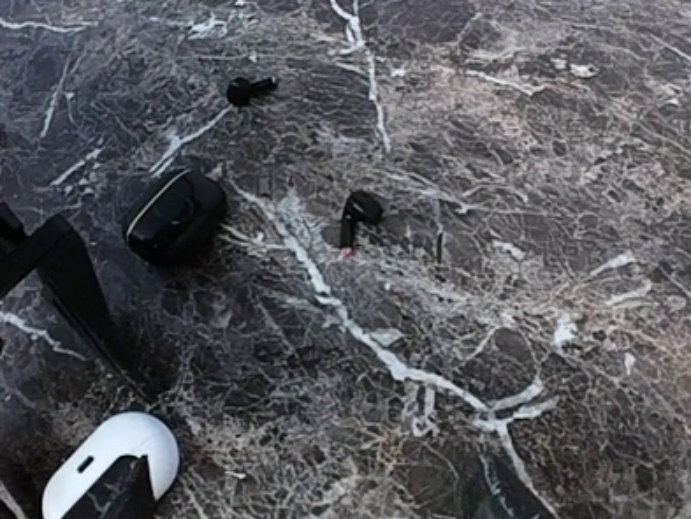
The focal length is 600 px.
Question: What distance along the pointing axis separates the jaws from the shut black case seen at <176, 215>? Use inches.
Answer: About 7.4 inches.

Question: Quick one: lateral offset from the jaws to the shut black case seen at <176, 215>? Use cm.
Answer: Left 6.2 centimeters.

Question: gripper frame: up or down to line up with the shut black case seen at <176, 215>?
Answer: Down.

